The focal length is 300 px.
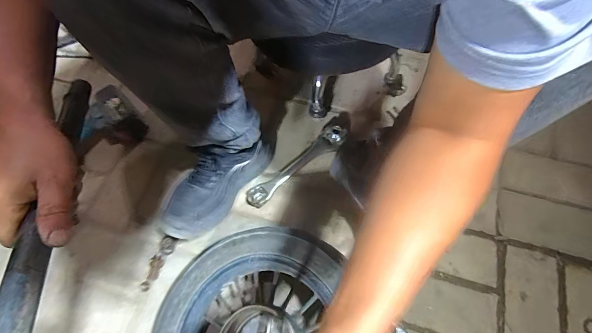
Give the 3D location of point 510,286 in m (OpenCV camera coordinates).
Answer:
(0.377, 0.210, 0.531)

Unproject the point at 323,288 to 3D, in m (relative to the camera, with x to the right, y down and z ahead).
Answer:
(0.039, 0.174, 0.431)

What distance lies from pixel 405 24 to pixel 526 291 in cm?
49.8

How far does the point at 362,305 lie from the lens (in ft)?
0.733

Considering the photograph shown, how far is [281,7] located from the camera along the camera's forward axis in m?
0.391

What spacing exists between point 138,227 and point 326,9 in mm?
532

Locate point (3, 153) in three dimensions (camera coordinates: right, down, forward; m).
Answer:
(-0.247, -0.011, 0.255)

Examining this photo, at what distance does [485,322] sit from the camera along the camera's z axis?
0.515m

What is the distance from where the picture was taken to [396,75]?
0.655 meters

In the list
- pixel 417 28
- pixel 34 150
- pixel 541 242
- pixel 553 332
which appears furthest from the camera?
pixel 541 242

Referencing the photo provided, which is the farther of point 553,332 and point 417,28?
point 553,332

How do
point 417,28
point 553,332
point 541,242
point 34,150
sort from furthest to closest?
point 541,242
point 553,332
point 417,28
point 34,150

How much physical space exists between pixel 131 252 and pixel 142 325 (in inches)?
5.32

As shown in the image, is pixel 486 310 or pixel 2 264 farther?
pixel 2 264

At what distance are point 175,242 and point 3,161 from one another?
1.201 feet

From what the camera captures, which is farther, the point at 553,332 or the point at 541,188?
the point at 541,188

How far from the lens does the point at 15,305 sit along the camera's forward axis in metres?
0.214

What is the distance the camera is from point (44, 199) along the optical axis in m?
0.253

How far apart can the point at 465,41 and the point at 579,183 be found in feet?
1.943

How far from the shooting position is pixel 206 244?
0.586m

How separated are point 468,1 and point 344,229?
449mm

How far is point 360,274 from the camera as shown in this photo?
0.240 metres

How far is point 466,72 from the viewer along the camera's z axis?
21.6 centimetres
